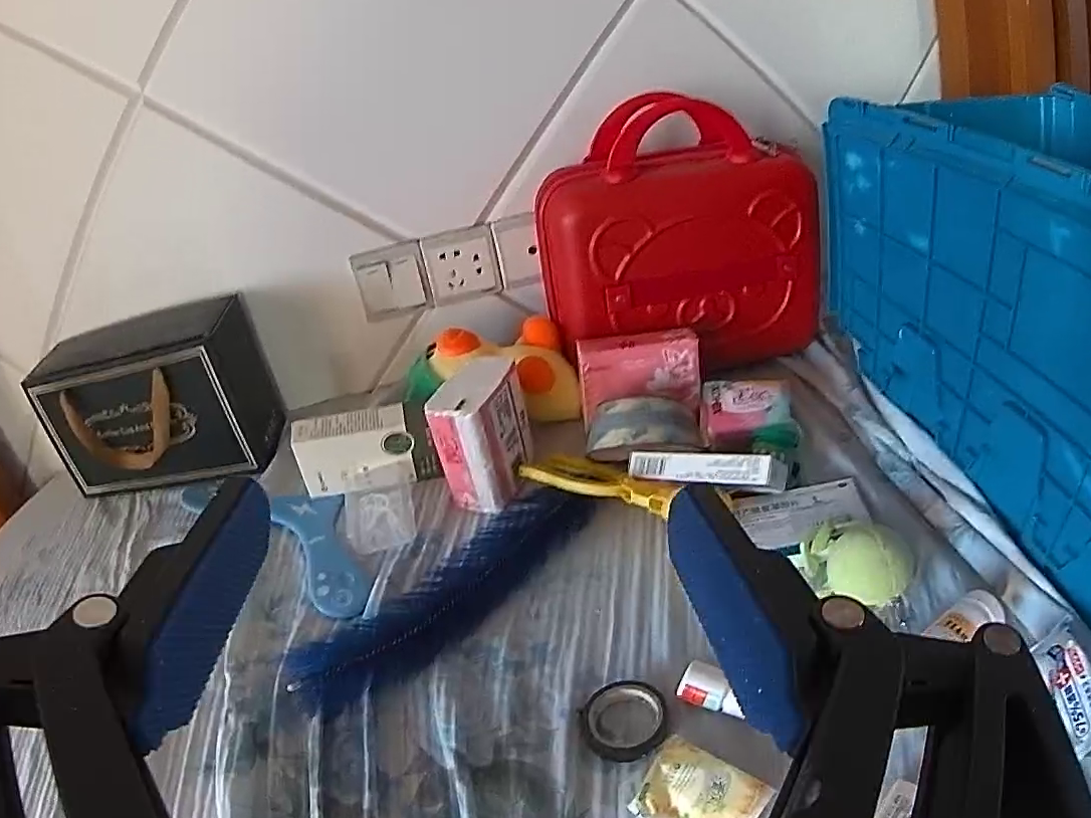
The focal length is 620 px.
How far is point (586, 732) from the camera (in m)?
0.323
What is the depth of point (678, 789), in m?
0.261
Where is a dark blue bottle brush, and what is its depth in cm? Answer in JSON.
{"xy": [436, 588], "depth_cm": 44.6}
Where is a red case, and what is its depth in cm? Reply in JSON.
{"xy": [677, 266], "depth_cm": 57.4}
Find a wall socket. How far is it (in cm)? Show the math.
Position in the image: (446, 266)
Opposite edges: (426, 271), (495, 256)
Size in pixels = √((495 - 426)² + (271 - 256)²) = 71 px
True size ≈ 8.2 cm
Distance = focal length · true size / size in pixels = 620 · 8.2 / 71 = 71.6 cm
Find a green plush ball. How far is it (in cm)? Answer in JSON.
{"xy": [863, 563], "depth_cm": 33.7}
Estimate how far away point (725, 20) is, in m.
0.633
